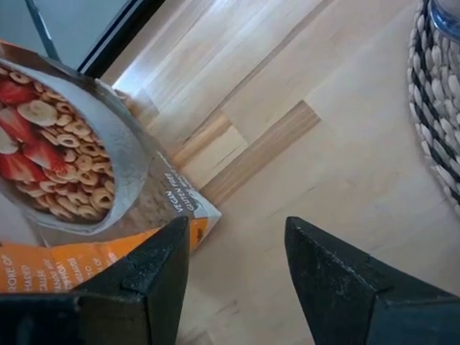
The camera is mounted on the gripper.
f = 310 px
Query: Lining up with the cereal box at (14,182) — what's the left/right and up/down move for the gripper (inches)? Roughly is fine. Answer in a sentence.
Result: Correction is 4 inches to the left and 0 inches up.
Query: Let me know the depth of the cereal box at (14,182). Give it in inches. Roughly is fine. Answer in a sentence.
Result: It's 6 inches away.
